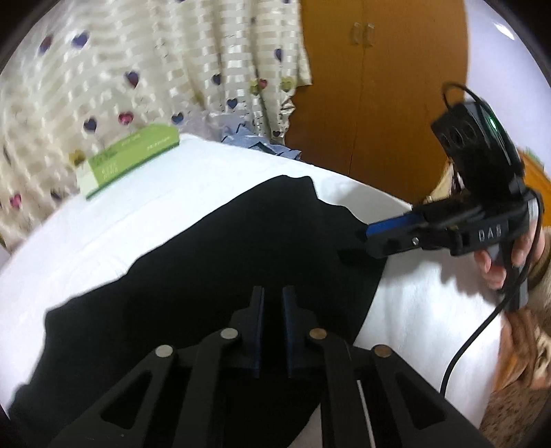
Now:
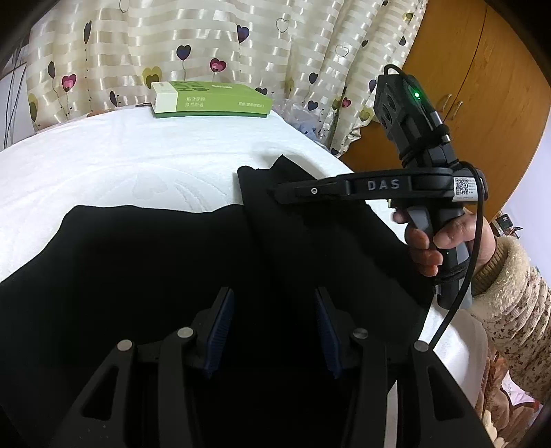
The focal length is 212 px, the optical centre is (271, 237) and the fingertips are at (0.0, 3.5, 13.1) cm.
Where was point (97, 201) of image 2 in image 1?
[61, 299]
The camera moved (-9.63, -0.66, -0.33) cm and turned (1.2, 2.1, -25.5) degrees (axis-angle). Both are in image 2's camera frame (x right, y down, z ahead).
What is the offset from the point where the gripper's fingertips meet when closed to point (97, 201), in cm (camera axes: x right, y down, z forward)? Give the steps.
In image 1: (61, 299)
Lens distortion: too large to triangulate
Depth by eye: about 13.9 cm
Right of the camera: about -15.6 cm
Down from the camera: about -3.3 cm
Offset = (right, down, depth) - fingertips = (-15.6, -3.3, 13.9) - (0.0, 3.5, 13.1) = (-15.6, -6.8, 0.8) cm
Would closing now pinch that exact spot? no
